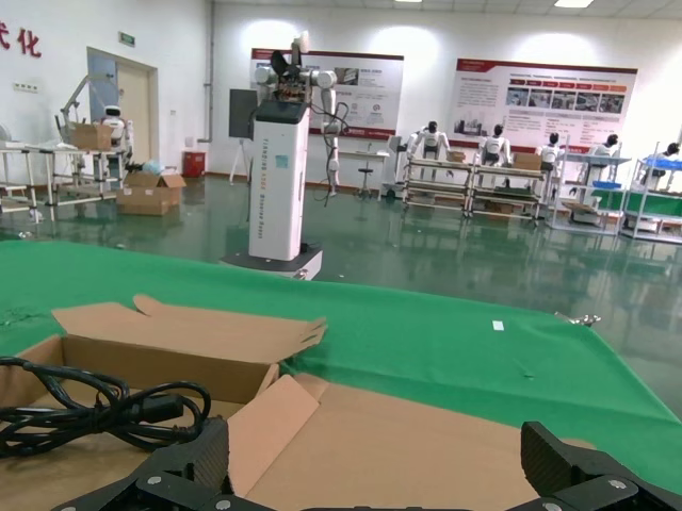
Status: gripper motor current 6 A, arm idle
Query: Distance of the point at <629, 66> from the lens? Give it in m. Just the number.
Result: 5.90
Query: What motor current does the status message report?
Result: 6 A
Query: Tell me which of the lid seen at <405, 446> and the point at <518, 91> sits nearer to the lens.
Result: lid seen at <405, 446>
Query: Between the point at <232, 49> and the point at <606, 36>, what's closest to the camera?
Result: point at <606, 36>
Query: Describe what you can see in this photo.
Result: A green-covered table holds an open cardboard box and a coiled black cable, with dark gripper fingers at the bottom edge. Behind it is a large hall with a shiny green floor, where a tall white robot with arms stands. Further back are more robots, shelves, and posters on white walls.
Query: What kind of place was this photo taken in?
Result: A robotics lab or training hall
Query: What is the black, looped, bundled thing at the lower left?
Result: It is a coiled black cable.
